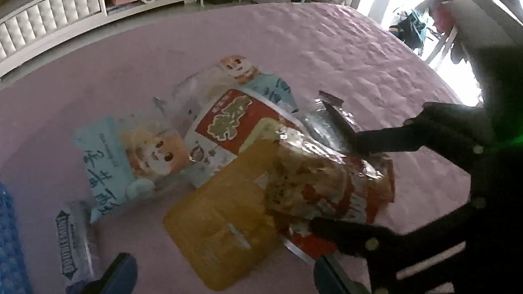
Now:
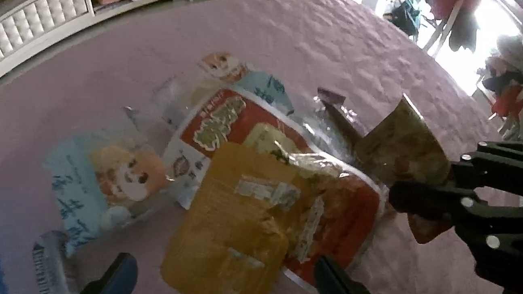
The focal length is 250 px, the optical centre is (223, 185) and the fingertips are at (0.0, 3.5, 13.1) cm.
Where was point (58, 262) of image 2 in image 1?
[82, 228]
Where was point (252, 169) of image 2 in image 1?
[257, 159]
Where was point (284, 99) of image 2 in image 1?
[289, 99]
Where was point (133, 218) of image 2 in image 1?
[155, 190]
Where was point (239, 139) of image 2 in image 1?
[246, 132]
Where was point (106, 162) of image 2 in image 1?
[135, 141]
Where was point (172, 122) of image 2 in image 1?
[192, 113]
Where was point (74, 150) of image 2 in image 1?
[106, 130]
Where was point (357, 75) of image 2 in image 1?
[357, 82]
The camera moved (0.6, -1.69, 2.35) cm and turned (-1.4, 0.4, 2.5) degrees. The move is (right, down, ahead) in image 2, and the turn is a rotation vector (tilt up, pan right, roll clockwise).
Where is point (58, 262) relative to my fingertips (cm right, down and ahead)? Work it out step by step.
Same point in image 1: (82, 228)
Lens distortion: too large to triangulate
Depth by eye: about 12.0 cm
Right of the camera: about -9.9 cm
Down from the camera: about 4.6 cm
From the fingertips = (right, down, depth) - fingertips = (-9.9, 4.6, 12.0) - (0.0, 3.5, 13.1) = (-9.9, 1.1, -1.1) cm
Between the fingers? no
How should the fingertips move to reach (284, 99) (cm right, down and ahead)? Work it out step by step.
Same point in image 1: (289, 99)
Lens distortion: too large to triangulate
Depth by eye: about 16.0 cm
Right of the camera: about 4.2 cm
Down from the camera: about -5.9 cm
From the fingertips = (right, down, depth) - fingertips = (4.2, -5.9, 16.0) - (0.0, 3.5, 13.1) = (4.2, -9.4, 2.9) cm
Between the fingers? no
